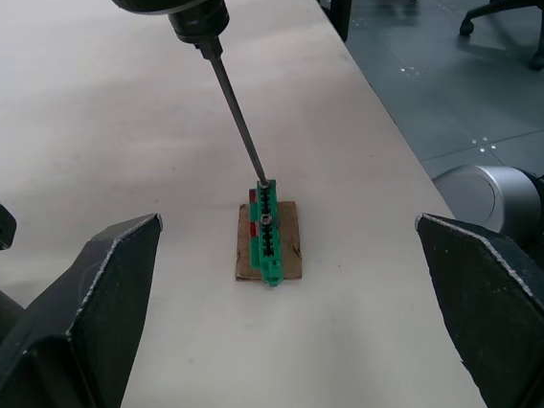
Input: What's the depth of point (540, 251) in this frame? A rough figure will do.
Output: 0.31 metres
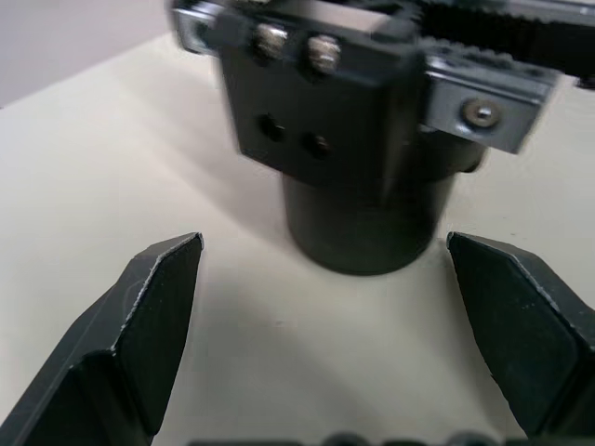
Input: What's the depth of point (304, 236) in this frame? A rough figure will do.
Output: 0.10 metres
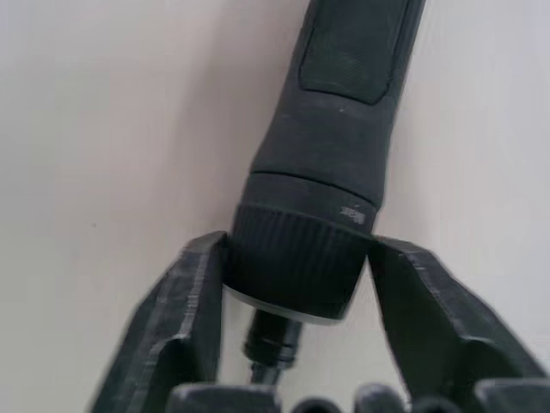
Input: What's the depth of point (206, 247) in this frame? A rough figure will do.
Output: 0.08 metres
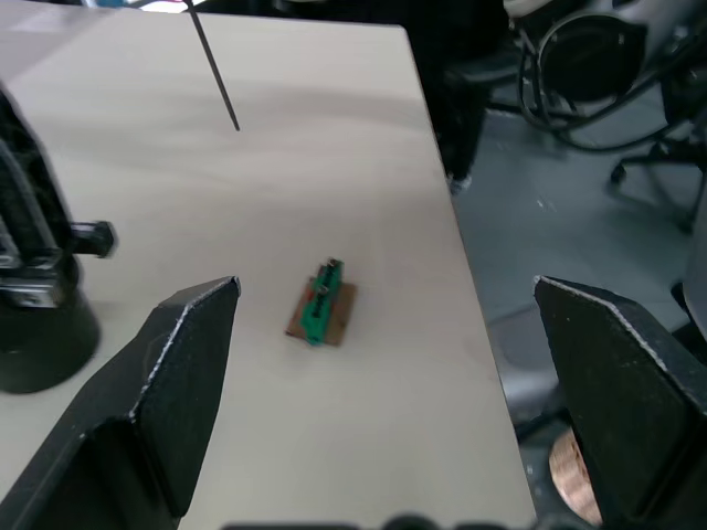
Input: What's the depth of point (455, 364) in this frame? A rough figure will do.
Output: 0.20 metres
